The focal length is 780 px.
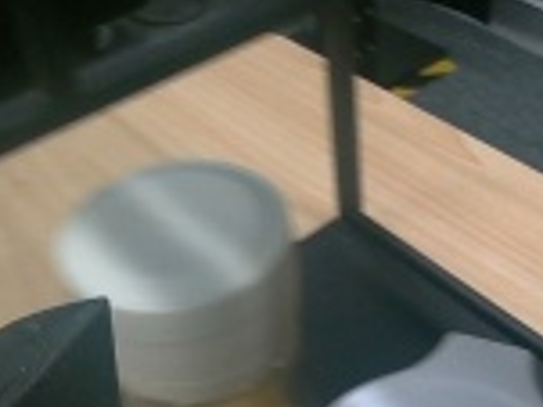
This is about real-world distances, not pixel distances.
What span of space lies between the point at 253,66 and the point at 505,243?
0.249 metres

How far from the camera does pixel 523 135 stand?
5.036 ft

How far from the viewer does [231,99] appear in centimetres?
54.7

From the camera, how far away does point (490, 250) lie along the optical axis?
40.2 cm

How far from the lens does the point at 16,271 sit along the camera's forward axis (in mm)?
433

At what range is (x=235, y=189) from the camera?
9.02 inches

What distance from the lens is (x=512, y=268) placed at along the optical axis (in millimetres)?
388

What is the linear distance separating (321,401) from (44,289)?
0.540 ft

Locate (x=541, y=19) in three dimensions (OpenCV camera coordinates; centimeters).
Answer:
(65.7, -44.6, 187.8)

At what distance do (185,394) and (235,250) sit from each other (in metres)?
0.045

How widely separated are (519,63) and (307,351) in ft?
5.033

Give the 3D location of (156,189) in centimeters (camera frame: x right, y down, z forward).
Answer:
(-3.1, -0.3, 22.8)

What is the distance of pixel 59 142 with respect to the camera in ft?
1.730

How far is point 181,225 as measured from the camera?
0.721 feet

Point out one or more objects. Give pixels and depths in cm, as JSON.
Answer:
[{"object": "tan jar", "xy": [181, 336], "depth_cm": 21.0}]
